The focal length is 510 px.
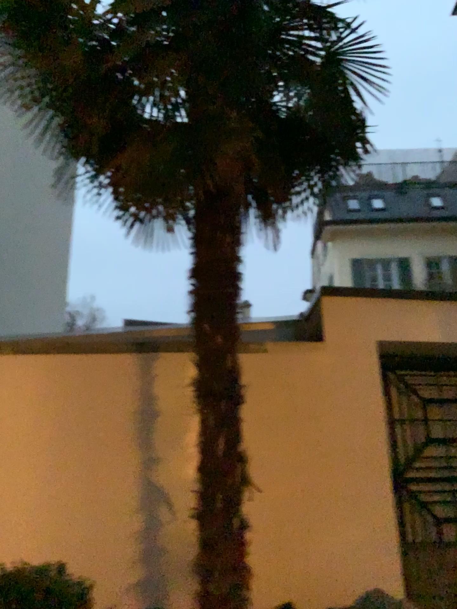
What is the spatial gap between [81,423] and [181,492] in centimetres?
86

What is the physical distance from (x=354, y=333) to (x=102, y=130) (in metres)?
2.36

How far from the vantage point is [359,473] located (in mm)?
3656

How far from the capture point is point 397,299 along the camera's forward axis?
13.6 ft

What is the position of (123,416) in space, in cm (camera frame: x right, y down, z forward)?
(-75, 85, 368)

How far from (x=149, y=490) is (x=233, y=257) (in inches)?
67.0

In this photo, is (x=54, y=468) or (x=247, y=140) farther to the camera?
(x=54, y=468)

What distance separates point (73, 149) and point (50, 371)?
5.25 ft

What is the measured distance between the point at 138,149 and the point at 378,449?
8.77ft

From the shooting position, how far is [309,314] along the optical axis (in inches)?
161

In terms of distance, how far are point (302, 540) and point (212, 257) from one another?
79.3 inches

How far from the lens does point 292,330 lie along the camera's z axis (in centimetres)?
397

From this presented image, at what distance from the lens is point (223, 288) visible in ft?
10.6

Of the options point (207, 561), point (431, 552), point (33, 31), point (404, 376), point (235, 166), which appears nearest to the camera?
point (207, 561)

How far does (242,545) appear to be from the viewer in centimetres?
282

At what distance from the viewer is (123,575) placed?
3287 mm

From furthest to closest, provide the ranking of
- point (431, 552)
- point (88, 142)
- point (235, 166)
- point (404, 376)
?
point (404, 376) > point (431, 552) > point (88, 142) > point (235, 166)

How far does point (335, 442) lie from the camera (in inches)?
146

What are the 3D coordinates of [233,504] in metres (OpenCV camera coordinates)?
(0.03, 1.16, 2.88)

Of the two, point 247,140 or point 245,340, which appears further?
point 245,340

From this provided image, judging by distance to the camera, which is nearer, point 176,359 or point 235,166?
point 235,166

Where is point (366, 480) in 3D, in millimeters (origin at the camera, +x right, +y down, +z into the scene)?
(992, 1303, 3645)

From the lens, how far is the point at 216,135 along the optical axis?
295cm
